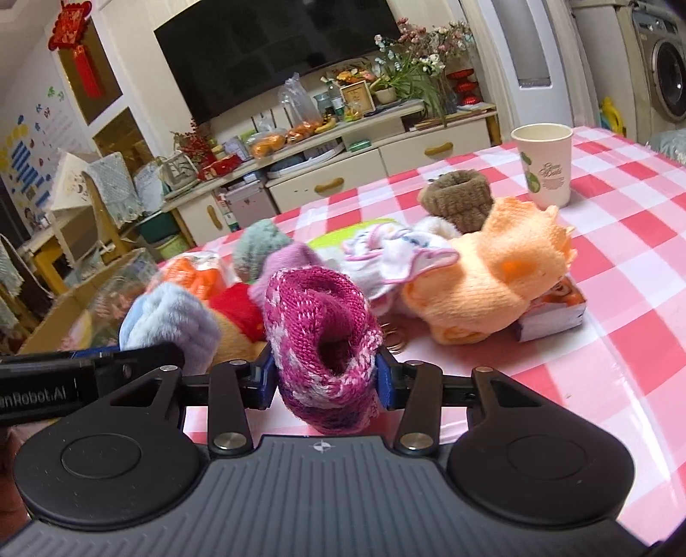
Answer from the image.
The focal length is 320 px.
I'd like to know which is nearer the camera: the small packet at (553, 312) or the surface at (132, 194). Answer in a sentence. Depth-wise, of the small packet at (553, 312) and the surface at (132, 194), the nearer is the small packet at (553, 312).
How far do you reckon the surface at (327, 216) is from the small packet at (553, 312)? Give it in feet. Answer in a sentence. The distance from the surface at (327, 216) to the small packet at (553, 312) is 1.1 feet.
Between the surface at (559, 157) and the surface at (117, 58), which is at greater depth? Answer in a sentence. Comparing the surface at (117, 58) and the surface at (559, 157), the more distant object is the surface at (117, 58).
Which of the surface at (396, 93) or the surface at (327, 216) is the shorter distance from the camera? Answer in a sentence. From the camera's viewpoint, the closer of the surface at (396, 93) and the surface at (327, 216) is the surface at (327, 216).
Find the distance between the surface at (212, 59) and the camera. Give it in feet. Answer in a sentence. The camera sees the surface at (212, 59) at a depth of 4.2 feet.
Give the depth of the surface at (310, 123) relative to the camera. Give it in feet. Answer in a sentence. The surface at (310, 123) is at a depth of 4.2 feet.
In the actual world, the surface at (132, 194) is how far from the surface at (396, 93)? Give it in feet. Answer in a sentence. The straight-line distance between the surface at (132, 194) and the surface at (396, 93) is 5.0 feet.
